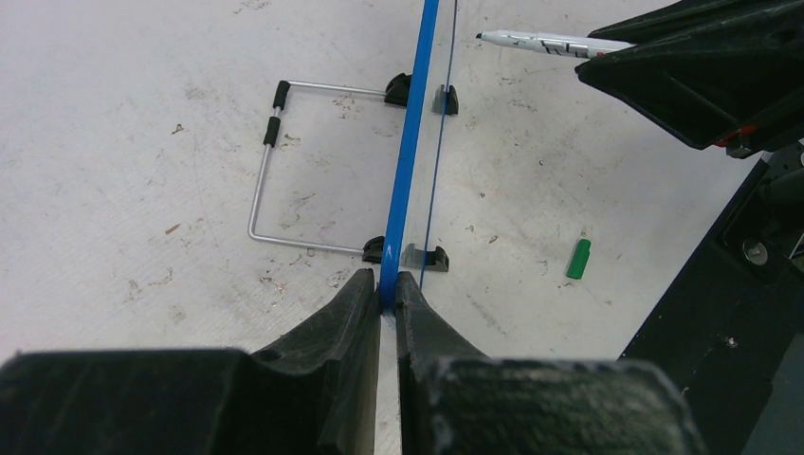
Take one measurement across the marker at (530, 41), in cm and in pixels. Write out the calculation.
True span ~ 7.3 cm
Edge pixels: (477, 35), (615, 51)
Apparent span = sqrt((615 - 477)**2 + (51 - 35)**2) = 139 px
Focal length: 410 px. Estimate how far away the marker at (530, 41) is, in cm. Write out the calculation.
Depth = focal length * true span / apparent span = 410 * 7.3 / 139 = 21.5 cm
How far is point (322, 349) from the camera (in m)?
0.077
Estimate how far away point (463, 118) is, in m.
0.418
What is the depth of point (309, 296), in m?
0.337
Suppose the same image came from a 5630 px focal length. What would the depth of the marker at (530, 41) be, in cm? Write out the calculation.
Depth = focal length * true span / apparent span = 5630 * 7.3 / 139 = 295.7 cm
